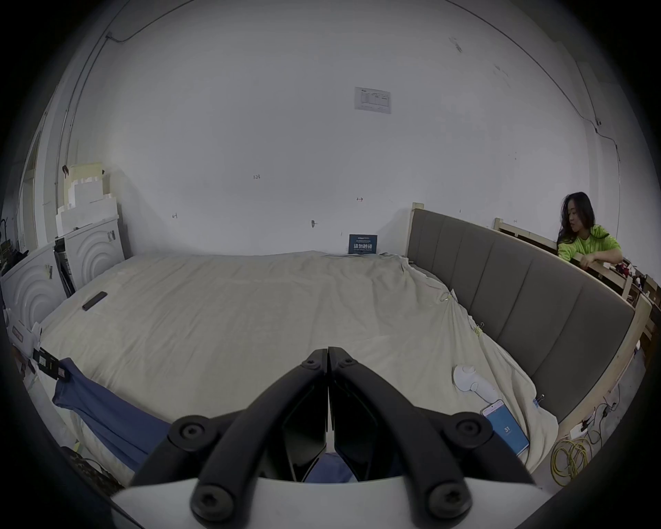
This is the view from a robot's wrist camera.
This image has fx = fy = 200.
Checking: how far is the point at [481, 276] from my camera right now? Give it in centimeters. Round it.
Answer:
51 cm, roughly.
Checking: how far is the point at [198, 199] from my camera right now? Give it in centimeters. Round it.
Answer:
103 cm, roughly.
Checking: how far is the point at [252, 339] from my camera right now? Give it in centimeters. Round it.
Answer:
47 cm, roughly.
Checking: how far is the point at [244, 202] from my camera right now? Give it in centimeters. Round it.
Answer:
107 cm, roughly.
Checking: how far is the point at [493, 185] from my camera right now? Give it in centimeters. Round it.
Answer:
109 cm, roughly.
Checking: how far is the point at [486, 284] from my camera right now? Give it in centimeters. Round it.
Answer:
48 cm, roughly.
